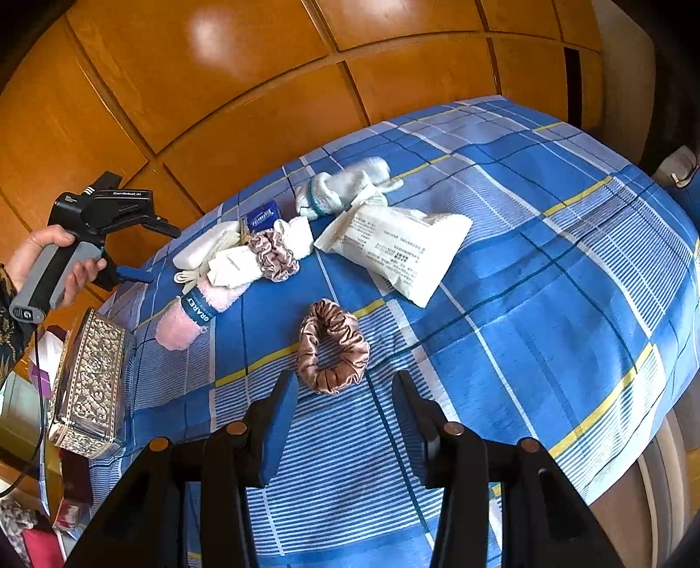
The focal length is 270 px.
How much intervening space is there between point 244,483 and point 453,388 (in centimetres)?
12.9

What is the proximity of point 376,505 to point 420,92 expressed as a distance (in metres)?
0.653

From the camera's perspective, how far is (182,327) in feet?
0.801

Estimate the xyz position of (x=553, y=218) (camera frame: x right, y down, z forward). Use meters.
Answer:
(0.200, -0.083, 0.190)

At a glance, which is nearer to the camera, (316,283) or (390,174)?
(316,283)

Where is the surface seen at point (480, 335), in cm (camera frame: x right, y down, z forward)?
(8.9, 2.0, 16.0)

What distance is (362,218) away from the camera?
0.226m

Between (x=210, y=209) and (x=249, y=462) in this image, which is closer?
(x=249, y=462)

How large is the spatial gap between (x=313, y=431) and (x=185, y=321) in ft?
0.588

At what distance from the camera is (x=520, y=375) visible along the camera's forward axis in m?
0.137

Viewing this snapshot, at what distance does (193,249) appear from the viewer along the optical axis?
0.304 m

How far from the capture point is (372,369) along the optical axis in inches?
6.97

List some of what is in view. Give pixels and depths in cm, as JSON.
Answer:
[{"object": "blue plaid bedsheet", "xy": [546, 279], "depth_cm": 16.2}, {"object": "brown satin scrunchie", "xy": [332, 347], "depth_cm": 19.8}]

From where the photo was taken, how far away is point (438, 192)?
26.0cm

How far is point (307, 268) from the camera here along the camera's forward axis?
260 millimetres

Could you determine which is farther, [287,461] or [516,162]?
[516,162]

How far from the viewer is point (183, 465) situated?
0.061m

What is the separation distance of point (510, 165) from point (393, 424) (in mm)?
314
